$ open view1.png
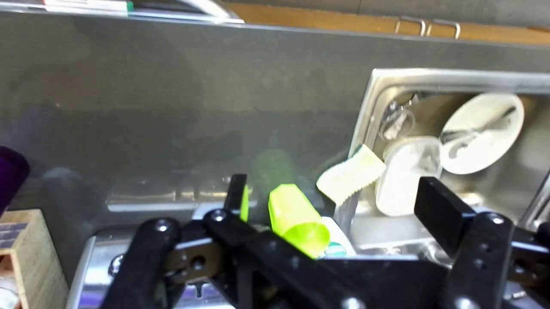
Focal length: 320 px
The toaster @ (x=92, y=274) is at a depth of 425 mm.
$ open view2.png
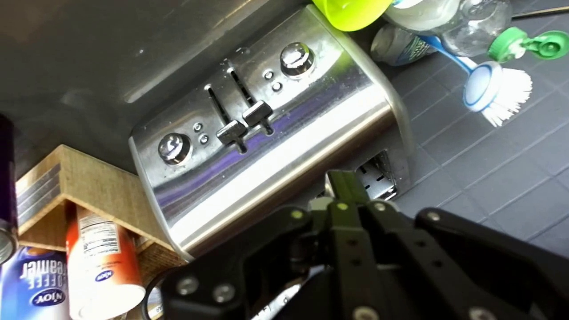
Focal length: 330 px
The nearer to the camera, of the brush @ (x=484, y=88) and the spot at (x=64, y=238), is the brush @ (x=484, y=88).
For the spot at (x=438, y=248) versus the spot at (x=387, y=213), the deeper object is the spot at (x=387, y=213).
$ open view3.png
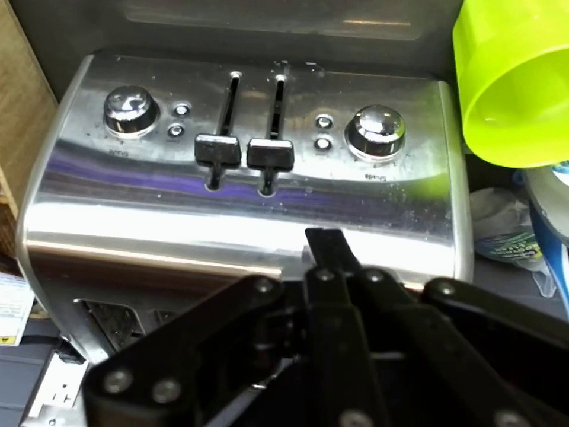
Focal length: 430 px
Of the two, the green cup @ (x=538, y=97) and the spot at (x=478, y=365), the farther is the green cup @ (x=538, y=97).
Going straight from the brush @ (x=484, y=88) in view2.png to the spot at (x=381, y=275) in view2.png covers 315 mm.
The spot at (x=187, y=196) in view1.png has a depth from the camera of 521 mm.
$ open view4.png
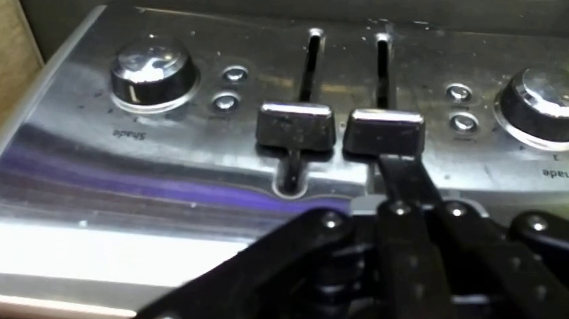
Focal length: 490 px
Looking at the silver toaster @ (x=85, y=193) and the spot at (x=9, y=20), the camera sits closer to the silver toaster @ (x=85, y=193).
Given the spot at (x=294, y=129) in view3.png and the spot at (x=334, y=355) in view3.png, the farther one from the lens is the spot at (x=294, y=129) in view3.png.
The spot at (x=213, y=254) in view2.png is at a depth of 98 mm.
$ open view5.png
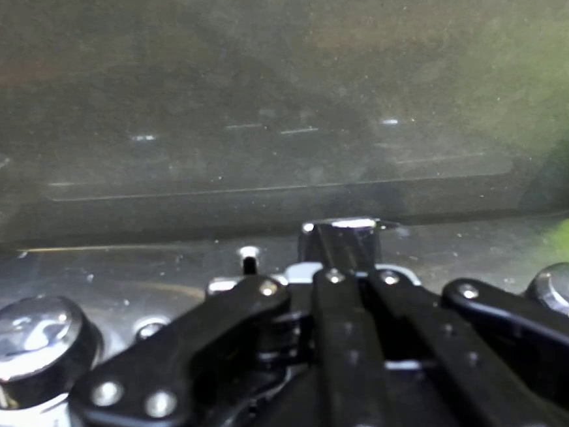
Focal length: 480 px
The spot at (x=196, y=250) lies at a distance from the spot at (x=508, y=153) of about 160 mm.
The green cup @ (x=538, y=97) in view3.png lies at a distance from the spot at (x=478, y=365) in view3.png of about 281 mm.
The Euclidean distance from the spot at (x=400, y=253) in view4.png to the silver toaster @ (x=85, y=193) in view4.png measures 127 mm.
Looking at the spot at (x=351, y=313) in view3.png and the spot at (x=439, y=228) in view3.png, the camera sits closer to the spot at (x=351, y=313) in view3.png.
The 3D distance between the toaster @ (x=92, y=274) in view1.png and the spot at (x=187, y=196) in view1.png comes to 168 mm.
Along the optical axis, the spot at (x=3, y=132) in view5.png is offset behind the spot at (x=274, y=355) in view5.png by 90 mm.
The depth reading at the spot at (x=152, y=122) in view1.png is 447 mm.
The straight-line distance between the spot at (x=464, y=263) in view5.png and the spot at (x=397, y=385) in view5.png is 111 mm.
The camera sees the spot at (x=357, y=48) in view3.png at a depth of 368 mm.
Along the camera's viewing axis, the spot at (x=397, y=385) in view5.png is 90 mm out.
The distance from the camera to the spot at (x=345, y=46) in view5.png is 214 mm.
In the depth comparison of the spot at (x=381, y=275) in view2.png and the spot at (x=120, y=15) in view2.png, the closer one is the spot at (x=381, y=275) in view2.png.
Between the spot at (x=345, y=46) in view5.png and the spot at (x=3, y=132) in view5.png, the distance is 161 mm.
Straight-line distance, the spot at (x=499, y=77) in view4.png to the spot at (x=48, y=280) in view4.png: 204 mm.
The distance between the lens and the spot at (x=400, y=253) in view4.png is 101 mm.
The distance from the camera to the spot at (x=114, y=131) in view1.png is 441 mm.
